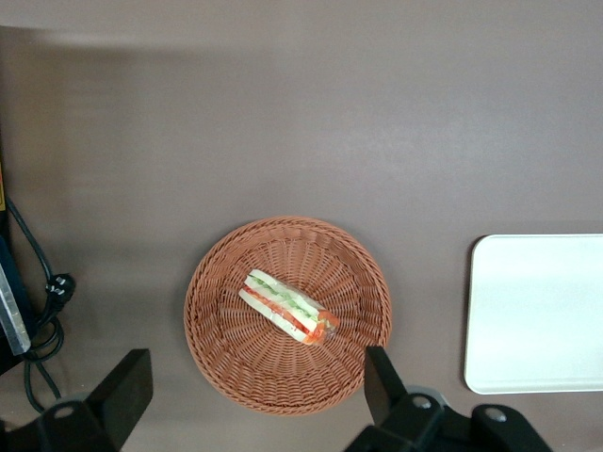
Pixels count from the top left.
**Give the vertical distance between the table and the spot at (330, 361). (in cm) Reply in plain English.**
It's 1.9 cm up.

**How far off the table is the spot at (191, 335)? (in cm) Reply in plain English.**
It's 5.6 cm up.

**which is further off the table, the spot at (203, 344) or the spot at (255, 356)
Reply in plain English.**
It's the spot at (203, 344).

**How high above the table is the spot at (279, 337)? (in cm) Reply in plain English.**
It's 1.7 cm up.

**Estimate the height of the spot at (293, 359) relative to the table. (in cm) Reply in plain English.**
Its height is 1.7 cm.

